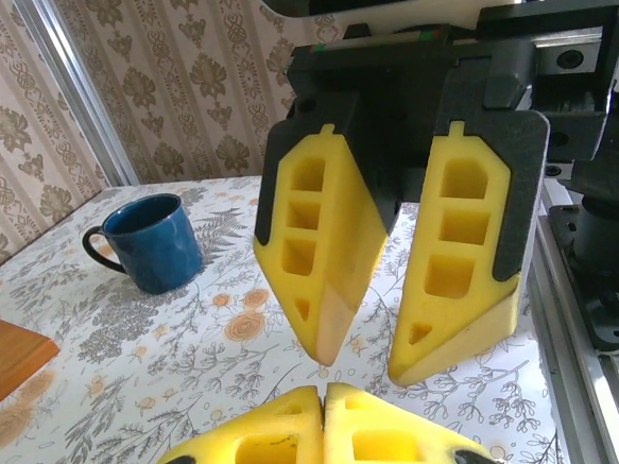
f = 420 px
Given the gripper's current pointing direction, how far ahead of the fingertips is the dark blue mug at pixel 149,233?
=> 32.0 cm
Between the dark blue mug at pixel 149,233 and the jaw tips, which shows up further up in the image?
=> the dark blue mug at pixel 149,233
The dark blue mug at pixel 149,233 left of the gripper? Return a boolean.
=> true
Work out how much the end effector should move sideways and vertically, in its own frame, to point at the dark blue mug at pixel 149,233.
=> left: 17.5 cm and down: 9.2 cm
